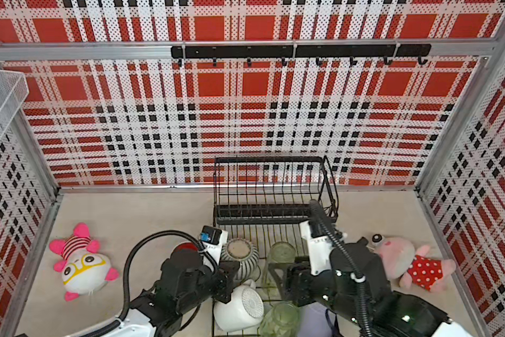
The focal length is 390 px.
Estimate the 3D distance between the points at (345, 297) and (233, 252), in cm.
42.4
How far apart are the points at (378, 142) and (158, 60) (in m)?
0.674
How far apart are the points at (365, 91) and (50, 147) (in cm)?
89.9
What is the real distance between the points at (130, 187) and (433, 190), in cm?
96.8
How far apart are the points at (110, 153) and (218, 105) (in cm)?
36.7
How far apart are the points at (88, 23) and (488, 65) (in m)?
0.937
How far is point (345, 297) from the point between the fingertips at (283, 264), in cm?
19.7
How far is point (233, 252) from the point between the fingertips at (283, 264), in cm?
22.8
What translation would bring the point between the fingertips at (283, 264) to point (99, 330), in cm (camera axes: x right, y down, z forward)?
-29.0, 7.4, -19.3
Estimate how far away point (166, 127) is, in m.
1.126
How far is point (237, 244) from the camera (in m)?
0.969
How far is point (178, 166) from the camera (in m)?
1.241
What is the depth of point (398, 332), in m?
0.505
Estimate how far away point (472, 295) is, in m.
1.043
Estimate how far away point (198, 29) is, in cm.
89.1
